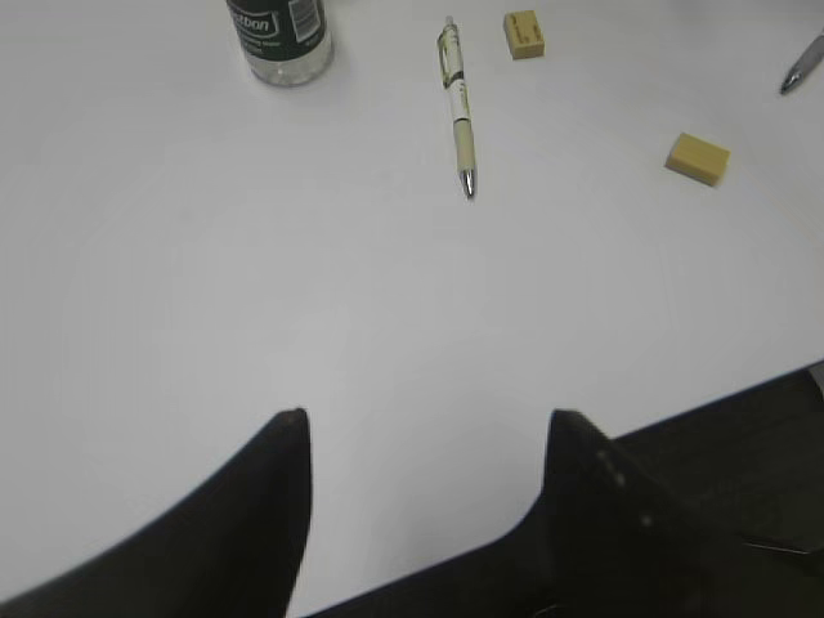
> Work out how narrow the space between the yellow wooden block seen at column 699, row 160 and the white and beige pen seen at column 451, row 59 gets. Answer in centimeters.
11.5 centimetres
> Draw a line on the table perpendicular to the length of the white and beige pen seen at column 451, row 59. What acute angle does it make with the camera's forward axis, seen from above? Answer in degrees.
84°
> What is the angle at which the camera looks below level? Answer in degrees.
67°
